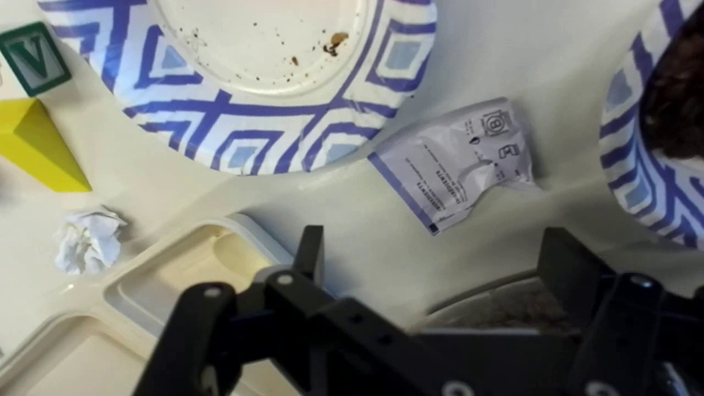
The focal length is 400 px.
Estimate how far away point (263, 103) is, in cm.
20.5
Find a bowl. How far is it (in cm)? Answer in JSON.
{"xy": [621, 159], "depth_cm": 16.5}
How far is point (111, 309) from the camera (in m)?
0.280
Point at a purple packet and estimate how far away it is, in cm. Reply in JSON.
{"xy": [462, 156], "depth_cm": 20.8}
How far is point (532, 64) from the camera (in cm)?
18.2
